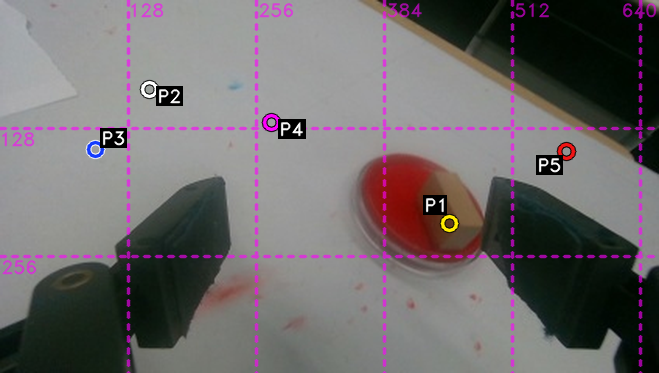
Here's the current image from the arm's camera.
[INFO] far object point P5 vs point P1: point P5
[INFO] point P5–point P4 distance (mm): 287
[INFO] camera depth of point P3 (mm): 169
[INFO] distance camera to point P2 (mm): 209
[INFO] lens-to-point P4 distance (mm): 223
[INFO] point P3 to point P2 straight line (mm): 59
